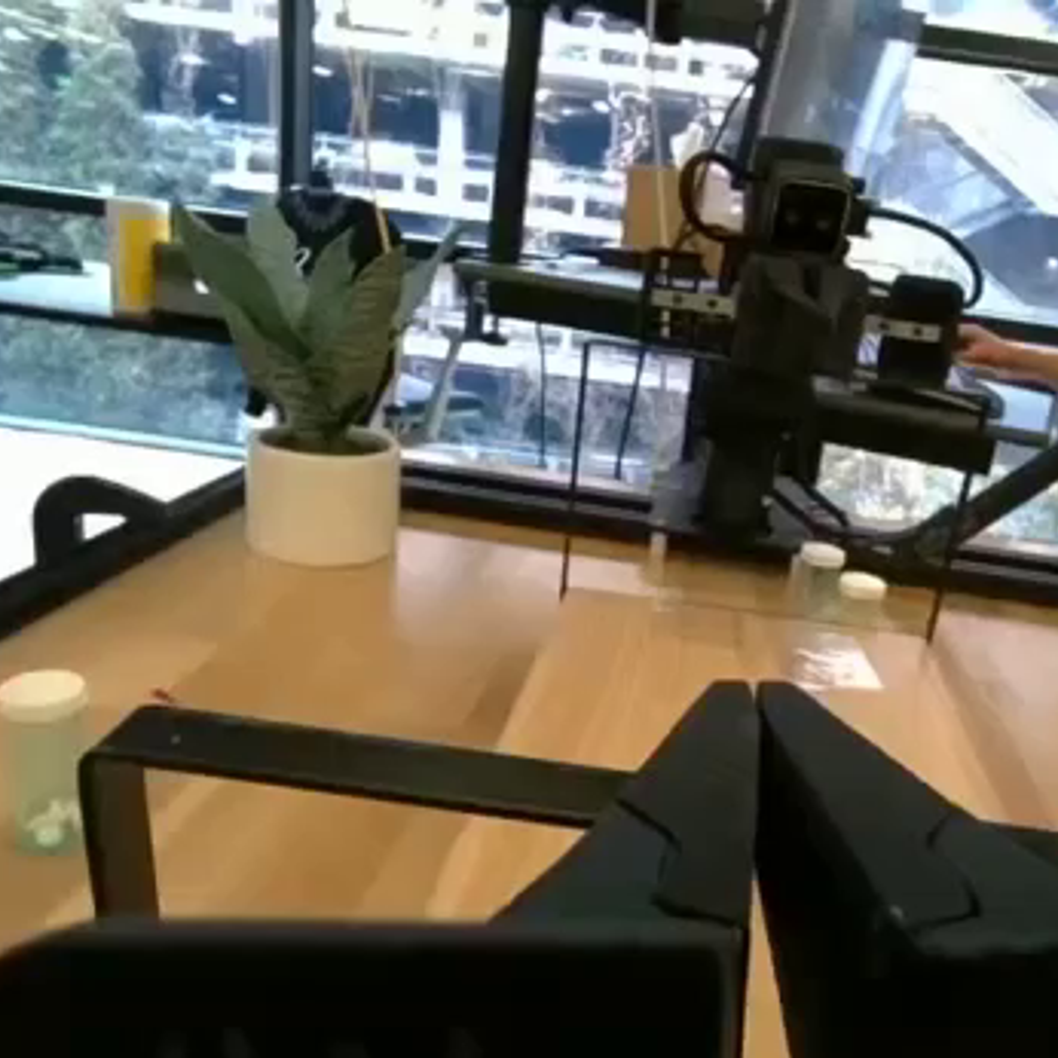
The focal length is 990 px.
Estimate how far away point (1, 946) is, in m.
0.310
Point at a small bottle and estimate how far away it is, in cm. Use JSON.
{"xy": [41, 698], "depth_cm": 33.7}
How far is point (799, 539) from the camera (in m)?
0.748
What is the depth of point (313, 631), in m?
0.550
